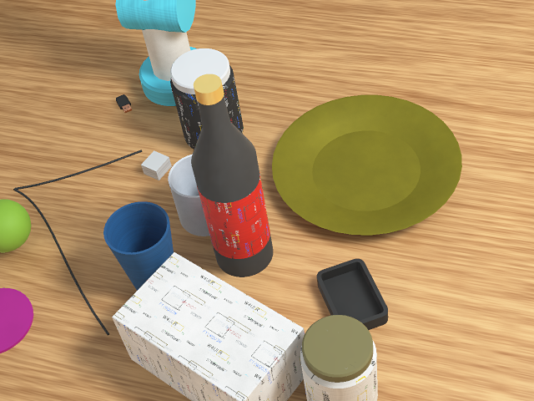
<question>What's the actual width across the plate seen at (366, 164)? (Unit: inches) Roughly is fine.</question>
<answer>10 inches</answer>
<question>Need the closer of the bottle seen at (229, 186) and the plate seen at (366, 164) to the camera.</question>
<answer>the bottle</answer>
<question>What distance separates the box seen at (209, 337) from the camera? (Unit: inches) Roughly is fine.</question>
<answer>38 inches</answer>
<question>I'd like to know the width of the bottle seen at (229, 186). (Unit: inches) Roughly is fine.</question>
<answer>3 inches</answer>
